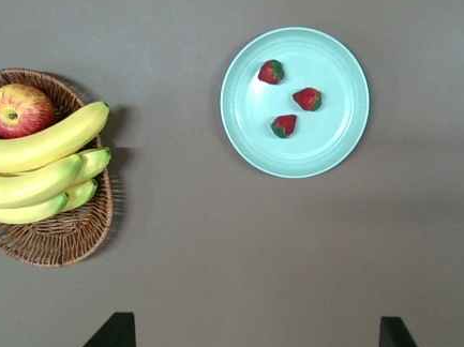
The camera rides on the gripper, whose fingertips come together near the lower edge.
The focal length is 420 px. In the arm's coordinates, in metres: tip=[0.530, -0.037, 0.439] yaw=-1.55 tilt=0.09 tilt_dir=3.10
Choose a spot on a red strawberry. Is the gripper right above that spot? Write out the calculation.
Red strawberry: pixel (272, 74)
Going straight down, the gripper lands at: (278, 174)
Error right in the picture ≈ -0.003 m
Error up in the picture ≈ 0.133 m
Picture right, in the arm's axes = (cos(yaw), sin(yaw)) = (cos(-1.55), sin(-1.55)) = (0.021, -1.000)
Picture up, in the arm's axes = (-sin(yaw), cos(yaw)) = (1.000, 0.021)
Move = error right × picture right + error up × picture up = -0.003 × (0.021, -1.000) + 0.133 × (1.000, 0.021) = (0.133, 0.006) m
Target = tip + move = (0.530, -0.037) + (0.133, 0.006) = (0.663, -0.031) m
Distance to move = √(0.133² + 0.006²) = 0.133 m
Lined up (within 0.02 m)? 0.133 ≥ 0.02, so no
